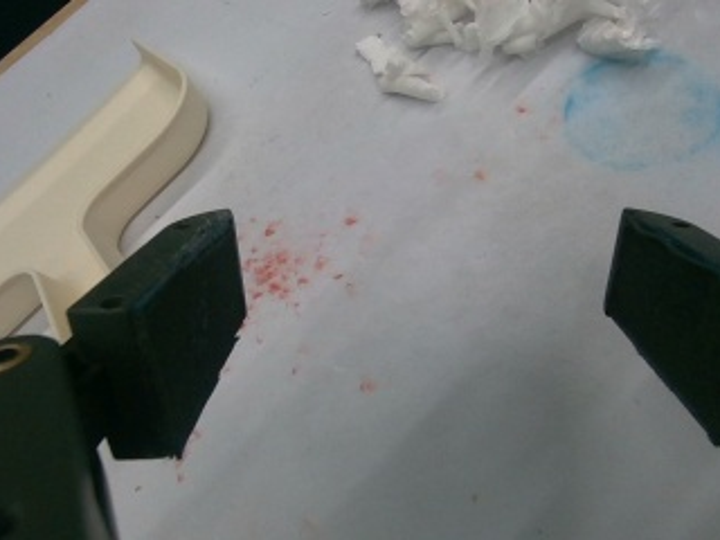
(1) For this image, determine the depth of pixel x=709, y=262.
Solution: The camera is 7.0 centimetres from pixel x=709, y=262.
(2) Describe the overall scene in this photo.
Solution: A pale work surface is seen between two dark gripper fingers, with small red crumbs or flecks scattered across it. A cream-coloured plastic object lies on the left, while crumpled white material sits at the top. A faint blue circular mark is at the upper right.
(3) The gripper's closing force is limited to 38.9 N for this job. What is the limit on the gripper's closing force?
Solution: The closing force is limited to 38.9 N.
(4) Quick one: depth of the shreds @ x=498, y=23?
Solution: Depth: 18.4 centimetres.
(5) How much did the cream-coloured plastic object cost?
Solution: The photo can't tell us that.
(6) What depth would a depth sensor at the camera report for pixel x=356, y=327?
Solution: Its depth is about 14.7 centimetres.
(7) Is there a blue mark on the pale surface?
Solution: Yes, there is.
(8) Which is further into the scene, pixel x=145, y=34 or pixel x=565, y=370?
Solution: Pixel x=145, y=34 sits farther back.
